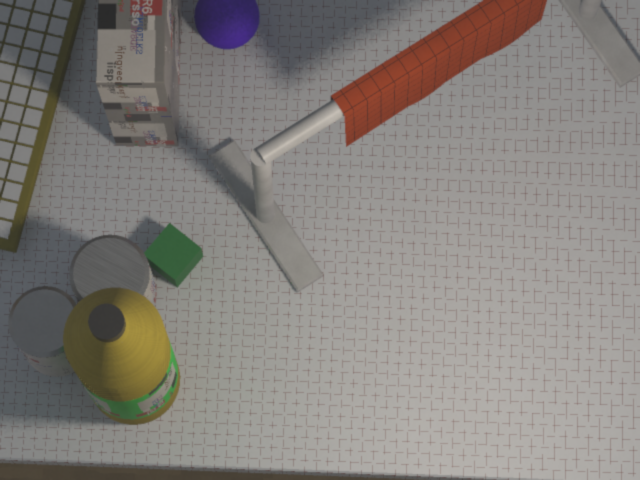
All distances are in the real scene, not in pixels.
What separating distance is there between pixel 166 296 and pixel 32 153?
0.19 m

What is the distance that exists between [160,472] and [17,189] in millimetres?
791

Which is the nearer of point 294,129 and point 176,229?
point 294,129

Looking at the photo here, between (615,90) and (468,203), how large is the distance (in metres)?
0.19

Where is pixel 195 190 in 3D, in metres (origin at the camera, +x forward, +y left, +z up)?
(2.251, 0.121, 0.048)

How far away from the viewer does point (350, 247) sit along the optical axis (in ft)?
7.35

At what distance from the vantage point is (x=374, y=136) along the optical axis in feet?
7.42

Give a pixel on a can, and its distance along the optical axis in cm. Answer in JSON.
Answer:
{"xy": [42, 328], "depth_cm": 209.7}

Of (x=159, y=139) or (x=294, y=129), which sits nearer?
(x=294, y=129)

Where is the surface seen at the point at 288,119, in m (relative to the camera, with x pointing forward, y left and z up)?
(2.266, 0.031, 0.118)

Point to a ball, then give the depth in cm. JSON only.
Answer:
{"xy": [227, 22], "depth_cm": 222.4}

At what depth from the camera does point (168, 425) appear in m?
2.20

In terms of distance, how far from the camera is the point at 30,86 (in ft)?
7.41

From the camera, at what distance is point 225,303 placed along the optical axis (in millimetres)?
2227

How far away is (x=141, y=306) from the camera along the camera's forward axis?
77.57 inches

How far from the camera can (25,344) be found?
209.4 centimetres

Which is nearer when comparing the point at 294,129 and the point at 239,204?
the point at 294,129

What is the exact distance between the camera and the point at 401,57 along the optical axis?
202.2 cm

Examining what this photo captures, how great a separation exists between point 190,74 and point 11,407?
1.214ft
